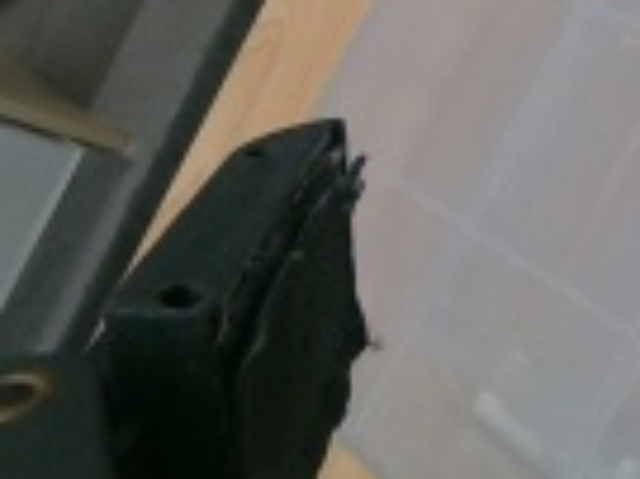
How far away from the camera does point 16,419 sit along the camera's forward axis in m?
0.072

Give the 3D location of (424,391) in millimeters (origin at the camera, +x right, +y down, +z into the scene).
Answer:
(36, 50, 346)

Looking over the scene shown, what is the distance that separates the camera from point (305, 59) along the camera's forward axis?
0.493 m

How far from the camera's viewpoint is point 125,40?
1.653 m

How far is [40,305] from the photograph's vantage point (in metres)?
1.583

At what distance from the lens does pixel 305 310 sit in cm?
9.2

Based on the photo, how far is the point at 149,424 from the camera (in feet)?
0.257

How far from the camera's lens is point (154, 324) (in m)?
0.075

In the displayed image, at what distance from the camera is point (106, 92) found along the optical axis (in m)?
1.649

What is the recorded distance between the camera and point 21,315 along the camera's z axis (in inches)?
62.39
